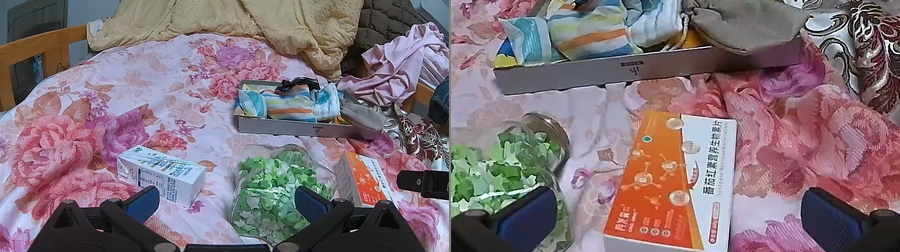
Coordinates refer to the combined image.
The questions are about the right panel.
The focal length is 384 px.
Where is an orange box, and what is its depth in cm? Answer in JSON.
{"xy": [675, 189], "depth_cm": 24.8}
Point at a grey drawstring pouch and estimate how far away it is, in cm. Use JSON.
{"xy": [747, 21], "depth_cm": 39.6}
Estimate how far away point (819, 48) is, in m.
0.393
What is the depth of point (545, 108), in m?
0.394
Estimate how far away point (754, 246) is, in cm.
22.8
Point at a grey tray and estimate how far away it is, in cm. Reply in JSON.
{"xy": [654, 66], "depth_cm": 40.0}
